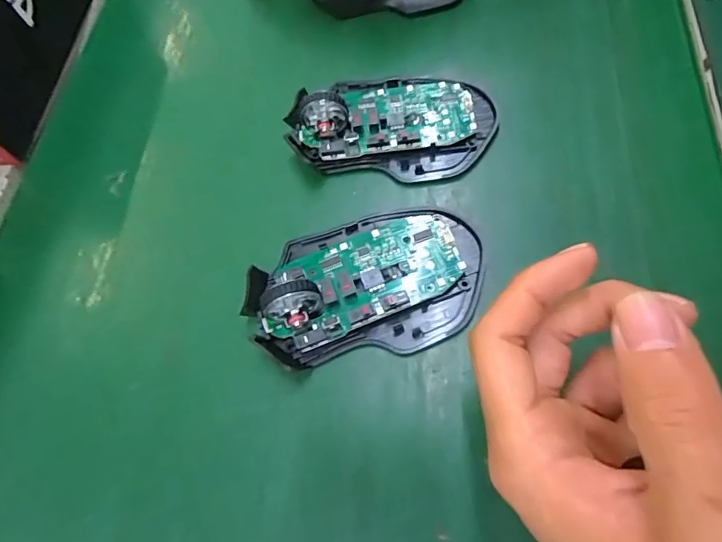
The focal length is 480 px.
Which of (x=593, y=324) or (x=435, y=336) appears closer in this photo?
(x=593, y=324)

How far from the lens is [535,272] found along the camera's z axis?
0.152m

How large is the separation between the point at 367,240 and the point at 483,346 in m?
0.106

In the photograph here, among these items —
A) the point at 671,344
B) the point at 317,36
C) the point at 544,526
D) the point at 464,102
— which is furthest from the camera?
the point at 317,36

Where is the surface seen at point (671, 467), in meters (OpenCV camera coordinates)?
(0.071, 0.045, 0.105)

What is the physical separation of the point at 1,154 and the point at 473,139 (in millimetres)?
273

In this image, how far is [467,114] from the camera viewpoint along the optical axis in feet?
0.881

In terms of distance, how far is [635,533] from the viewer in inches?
4.57

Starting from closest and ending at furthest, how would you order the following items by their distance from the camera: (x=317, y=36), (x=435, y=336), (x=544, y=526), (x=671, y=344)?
(x=671, y=344) → (x=544, y=526) → (x=435, y=336) → (x=317, y=36)

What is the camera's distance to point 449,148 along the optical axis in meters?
0.264

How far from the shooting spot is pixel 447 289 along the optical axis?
22.7 centimetres

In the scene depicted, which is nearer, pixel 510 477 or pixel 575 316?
pixel 510 477

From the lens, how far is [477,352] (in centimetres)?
15.1

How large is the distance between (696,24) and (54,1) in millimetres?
439

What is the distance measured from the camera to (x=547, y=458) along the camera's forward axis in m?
0.131

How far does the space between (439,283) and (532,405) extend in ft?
0.311

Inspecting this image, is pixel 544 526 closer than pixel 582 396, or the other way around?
pixel 544 526

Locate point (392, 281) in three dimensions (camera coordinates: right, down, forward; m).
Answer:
(0.016, 0.005, 0.231)

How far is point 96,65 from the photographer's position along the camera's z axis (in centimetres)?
33.6

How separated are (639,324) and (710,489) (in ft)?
0.131

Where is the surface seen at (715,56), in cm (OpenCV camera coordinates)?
(21.5, -13.0, 27.5)

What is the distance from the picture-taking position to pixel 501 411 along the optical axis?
0.461 ft

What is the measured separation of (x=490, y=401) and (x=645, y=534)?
0.163 ft
